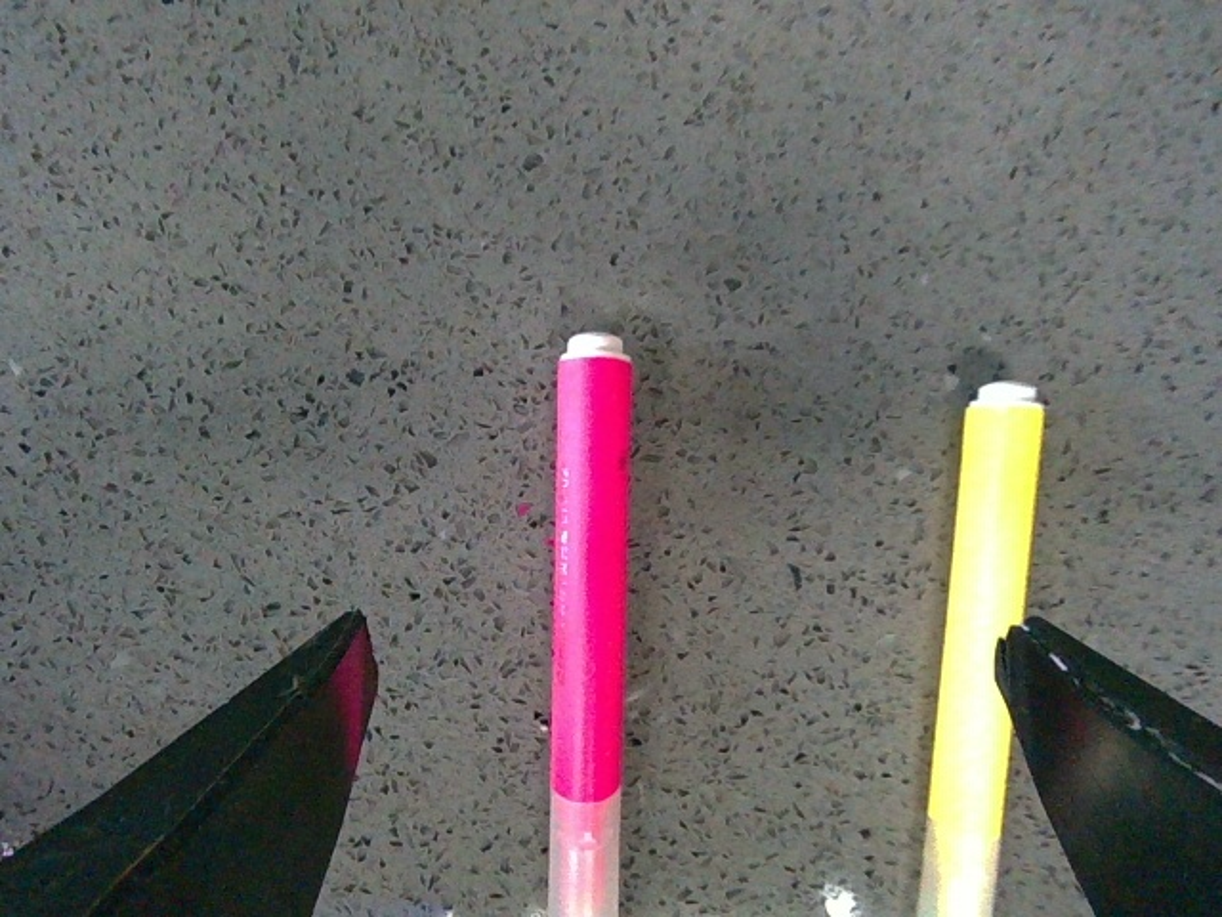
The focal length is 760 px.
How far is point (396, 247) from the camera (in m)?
0.164
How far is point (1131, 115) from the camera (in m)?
0.170
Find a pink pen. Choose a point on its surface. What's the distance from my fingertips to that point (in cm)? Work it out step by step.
Where the fingertips would meet: at (671, 638), depth ≈ 10.0 cm
Pink pen: at (596, 371), depth ≈ 15.2 cm
Ahead = object depth − fingertip depth = 15.2 − 10.0 = 5.2 cm
Right of the fingertips ≈ -1.1 cm
Down from the fingertips ≈ -4.2 cm
Distance = √(ahead² + right² + down²) = √(5.2² + (-1.1)² + (-4.2)²) = 6.8 cm
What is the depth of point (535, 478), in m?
0.165
